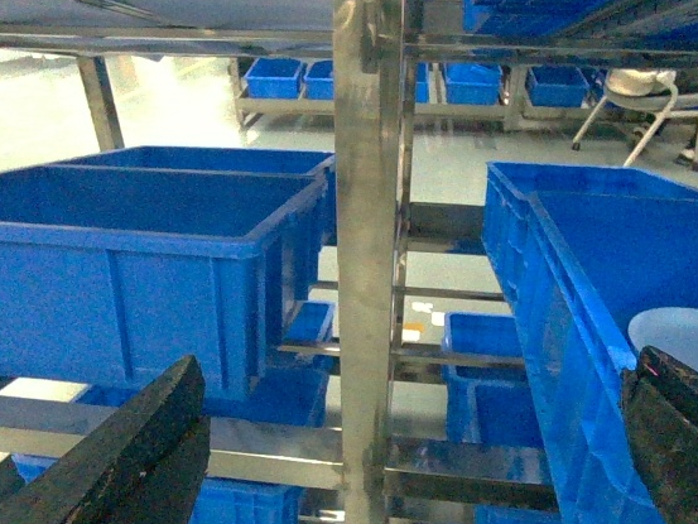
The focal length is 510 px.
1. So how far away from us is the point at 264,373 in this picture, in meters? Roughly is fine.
about 0.54 meters
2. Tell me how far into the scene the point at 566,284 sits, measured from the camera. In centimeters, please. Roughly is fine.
about 43 centimeters
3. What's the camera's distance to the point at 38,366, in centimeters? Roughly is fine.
about 55 centimeters
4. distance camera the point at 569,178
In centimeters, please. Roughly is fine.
about 109 centimeters
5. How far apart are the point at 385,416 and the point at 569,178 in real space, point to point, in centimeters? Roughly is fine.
about 87 centimeters
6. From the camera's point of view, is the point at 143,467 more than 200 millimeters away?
no
